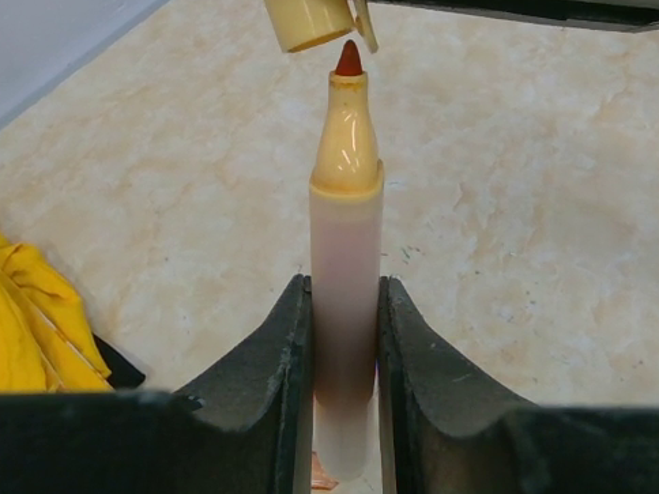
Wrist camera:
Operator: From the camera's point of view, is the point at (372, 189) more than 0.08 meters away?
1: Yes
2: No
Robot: 1: Yes
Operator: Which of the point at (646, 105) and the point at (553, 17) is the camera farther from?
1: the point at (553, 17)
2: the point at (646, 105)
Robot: 2: the point at (646, 105)
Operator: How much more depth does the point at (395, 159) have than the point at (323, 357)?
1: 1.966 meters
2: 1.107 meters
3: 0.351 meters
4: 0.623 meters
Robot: 3: 0.351 meters
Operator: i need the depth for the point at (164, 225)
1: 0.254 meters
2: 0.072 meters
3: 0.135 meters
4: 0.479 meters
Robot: 4: 0.479 meters
